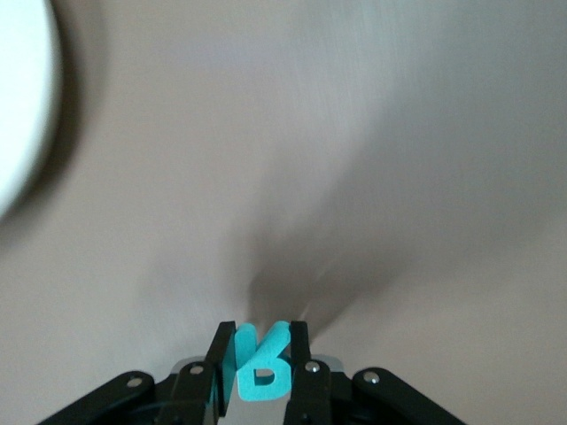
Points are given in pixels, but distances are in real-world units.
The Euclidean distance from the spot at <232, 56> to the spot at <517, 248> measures six inches.
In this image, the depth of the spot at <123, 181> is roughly seven inches.
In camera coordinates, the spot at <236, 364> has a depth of six inches.
